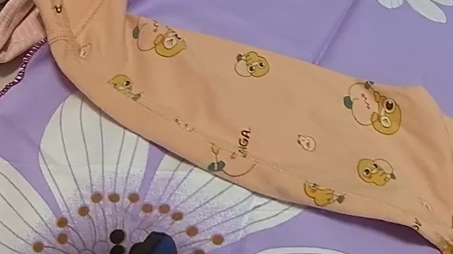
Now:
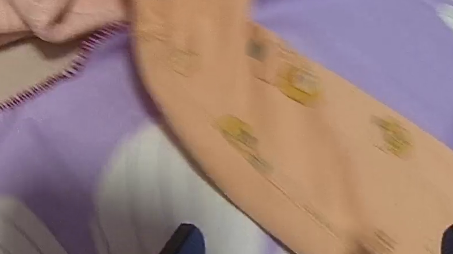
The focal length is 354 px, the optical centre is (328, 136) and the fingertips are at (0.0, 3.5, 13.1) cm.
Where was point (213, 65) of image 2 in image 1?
[104, 48]
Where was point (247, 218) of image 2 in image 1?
[138, 136]
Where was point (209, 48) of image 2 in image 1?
[101, 38]
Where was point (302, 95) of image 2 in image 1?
[170, 51]
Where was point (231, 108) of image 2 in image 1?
[119, 71]
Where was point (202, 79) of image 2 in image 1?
[97, 58]
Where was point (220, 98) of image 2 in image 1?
[111, 67]
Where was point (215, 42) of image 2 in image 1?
[104, 34]
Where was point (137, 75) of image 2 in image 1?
[58, 68]
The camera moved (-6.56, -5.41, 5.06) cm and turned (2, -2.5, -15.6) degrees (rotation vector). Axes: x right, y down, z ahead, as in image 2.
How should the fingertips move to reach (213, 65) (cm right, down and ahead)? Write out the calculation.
Match in image 1: (104, 48)
Lens distortion: too large to triangulate
Estimated depth: about 15.0 cm
Right of the camera: about -5.1 cm
Down from the camera: about -3.2 cm
Offset = (right, down, depth) - fingertips = (-5.1, -3.2, 15.0) - (0.0, 3.5, 13.1) = (-5.1, -6.7, 1.9) cm
Between the fingers? no
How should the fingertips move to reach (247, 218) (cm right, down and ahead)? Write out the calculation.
Match in image 1: (138, 136)
Lens distortion: too large to triangulate
Estimated depth: about 13.7 cm
Right of the camera: about -3.3 cm
Down from the camera: about 3.3 cm
Offset = (right, down, depth) - fingertips = (-3.3, 3.3, 13.7) - (0.0, 3.5, 13.1) = (-3.3, -0.2, 0.6) cm
Between the fingers? maybe
